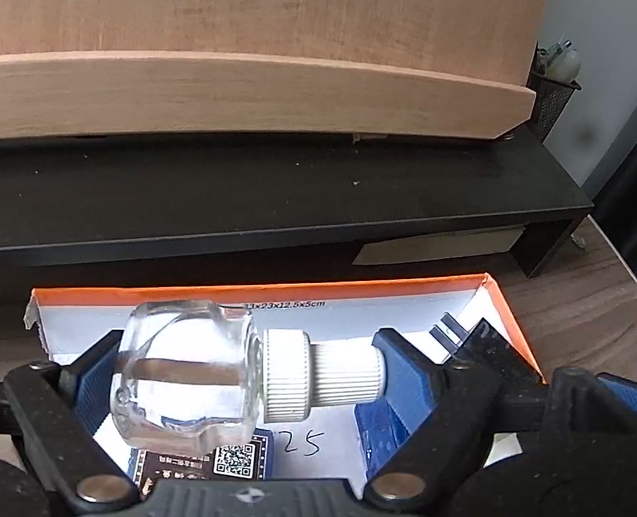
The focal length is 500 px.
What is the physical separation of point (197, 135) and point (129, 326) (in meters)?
0.123

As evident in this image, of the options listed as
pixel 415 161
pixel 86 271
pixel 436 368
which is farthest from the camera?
pixel 415 161

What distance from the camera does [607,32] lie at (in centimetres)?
50.3

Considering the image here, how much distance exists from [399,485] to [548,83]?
1.420 ft

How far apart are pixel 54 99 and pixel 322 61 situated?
0.124 m

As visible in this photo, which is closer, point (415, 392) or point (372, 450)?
point (415, 392)

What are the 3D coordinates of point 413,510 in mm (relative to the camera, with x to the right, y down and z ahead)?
(14, 34, 62)

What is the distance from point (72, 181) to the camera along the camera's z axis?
18.6 centimetres

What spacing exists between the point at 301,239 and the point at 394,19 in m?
0.127

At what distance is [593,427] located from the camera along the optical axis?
0.085 meters

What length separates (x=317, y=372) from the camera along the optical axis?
0.433 ft

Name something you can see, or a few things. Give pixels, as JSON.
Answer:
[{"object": "card box", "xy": [216, 463]}, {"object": "glass bottle", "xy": [189, 379]}]

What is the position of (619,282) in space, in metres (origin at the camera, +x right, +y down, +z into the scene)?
(0.274, 0.026, 0.394)

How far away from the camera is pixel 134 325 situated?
0.424 ft

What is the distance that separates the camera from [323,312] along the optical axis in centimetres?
23.8

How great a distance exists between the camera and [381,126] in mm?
256

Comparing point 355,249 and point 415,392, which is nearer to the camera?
point 415,392

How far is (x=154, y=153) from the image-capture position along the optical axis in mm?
210
